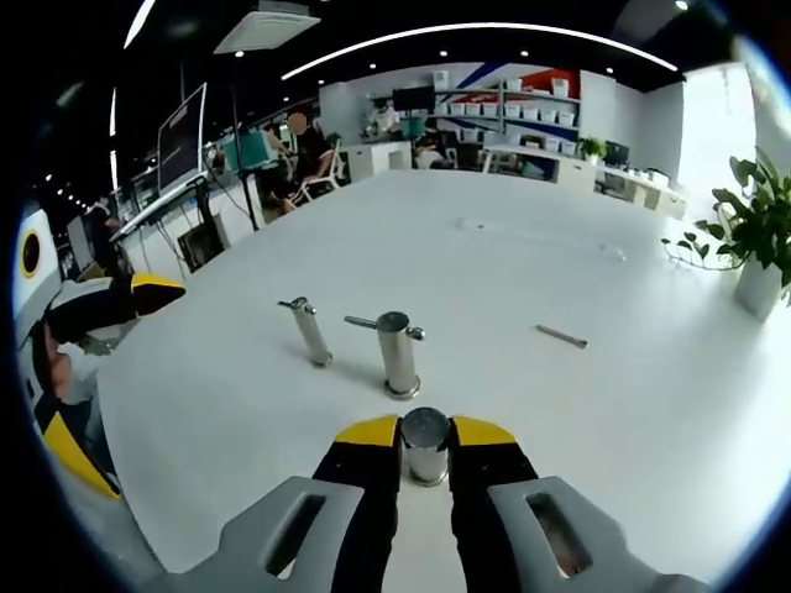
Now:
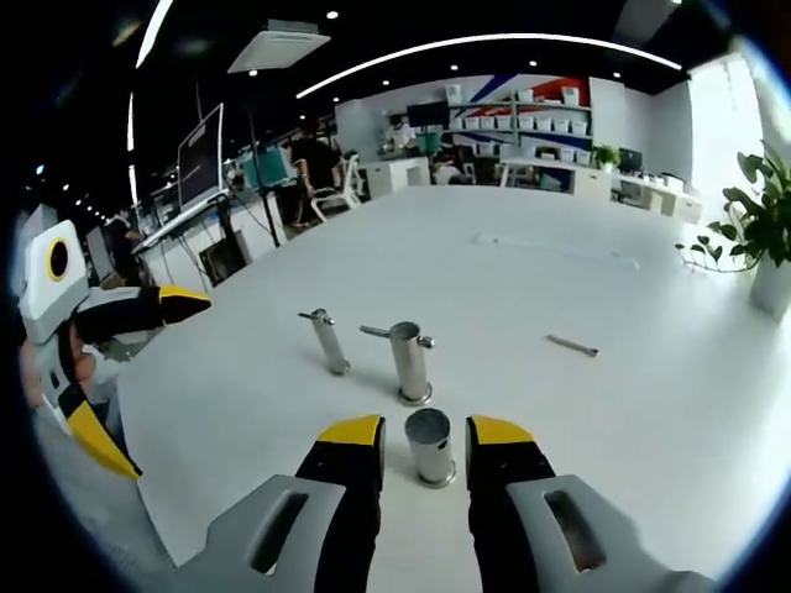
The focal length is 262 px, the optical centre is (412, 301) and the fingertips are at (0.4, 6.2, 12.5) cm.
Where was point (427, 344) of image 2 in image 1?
[417, 335]
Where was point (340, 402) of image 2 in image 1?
[323, 395]
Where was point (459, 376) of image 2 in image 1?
[445, 364]
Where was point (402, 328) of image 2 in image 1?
[389, 318]
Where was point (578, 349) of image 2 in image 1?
[567, 340]
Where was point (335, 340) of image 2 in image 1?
[317, 330]
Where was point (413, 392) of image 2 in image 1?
[400, 385]
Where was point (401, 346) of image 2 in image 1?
[388, 337]
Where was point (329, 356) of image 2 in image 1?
[311, 347]
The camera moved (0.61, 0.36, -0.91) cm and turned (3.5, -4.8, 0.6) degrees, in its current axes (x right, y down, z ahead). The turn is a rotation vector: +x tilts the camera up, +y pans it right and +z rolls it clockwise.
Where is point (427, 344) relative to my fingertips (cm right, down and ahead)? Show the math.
In image 1: (417, 335)
Lens distortion: small
Without the rotation = (417, 335) rotated by (-3.5, 4.8, -0.6) degrees = (440, 351)
Shift in x = 440 - 427 = 13 px
Pixels from centre = 440 - 412 = 28 px
Depth = (focal length * move right - pixels from centre * move ahead) / shift = (262 * 0.61 - 28 * (-0.91)) / 13 = (159.82 - (-25.48)) / 13 = 185.3 / 13 = 14.3 cm
Right of the camera = (x - centre x) * depth / focal length = (427 - 412) * 14.3 / 262 = 0.8 cm
Down from the camera = (y - centre y) * depth / focal length = (344 - 301) * 14.3 / 262 = 2.3 cm
Offset = (right, down, depth) - fingertips = (0.8, 2.3, 14.3) - (0.4, 6.2, 12.5) = (0.4, -3.9, 1.8) cm
Would closing now pinch that exact spot? no
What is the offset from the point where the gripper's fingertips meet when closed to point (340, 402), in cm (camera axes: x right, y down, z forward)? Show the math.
In image 1: (323, 395)
Lens distortion: small
Without the rotation = (323, 395) rotated by (-3.5, 4.8, -0.6) degrees = (346, 412)
Shift in y = 412 - 402 = 10 px
Pixels from centre = 412 - 301 = 111 px
Depth = (focal length * move down - pixels from centre * move ahead) / shift = (262 * 0.36 - 111 * (-0.91)) / 10 = (94.32 - (-101.01)) / 10 = 195.33 / 10 = 19.5 cm
Right of the camera: about -5.8 cm
Down from the camera: about 8.2 cm
Offset = (right, down, depth) - fingertips = (-5.8, 8.2, 19.5) - (0.4, 6.2, 12.5) = (-6.2, 2.0, 7.0) cm
Would closing now pinch that exact spot? no
